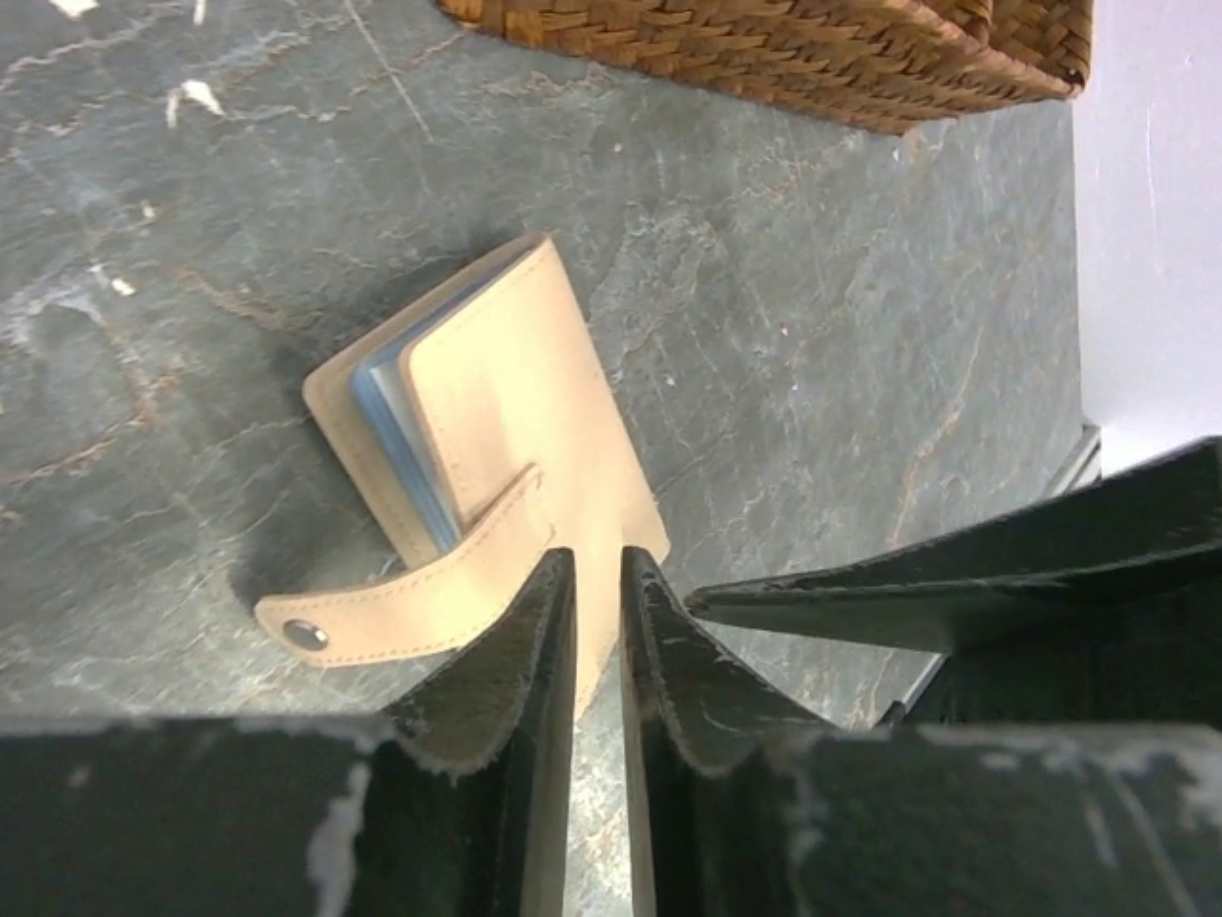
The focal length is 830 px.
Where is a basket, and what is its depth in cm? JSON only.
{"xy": [883, 65], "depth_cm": 25.5}
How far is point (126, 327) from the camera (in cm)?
15.8
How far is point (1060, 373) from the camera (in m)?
0.593
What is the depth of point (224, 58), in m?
0.166
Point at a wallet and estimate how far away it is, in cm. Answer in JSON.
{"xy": [461, 405], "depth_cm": 17.4}
